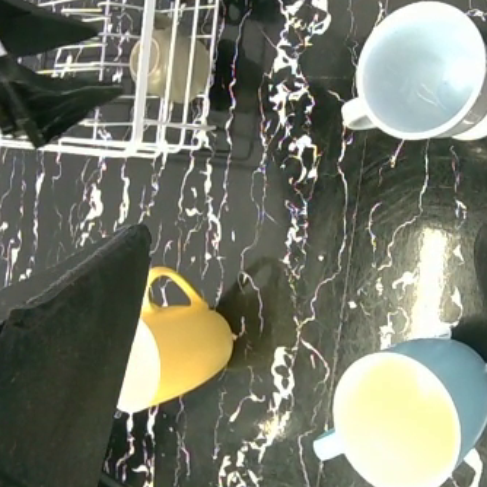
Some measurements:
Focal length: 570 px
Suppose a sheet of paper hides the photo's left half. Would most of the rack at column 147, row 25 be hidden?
yes

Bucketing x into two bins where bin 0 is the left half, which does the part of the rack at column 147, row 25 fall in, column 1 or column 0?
column 0

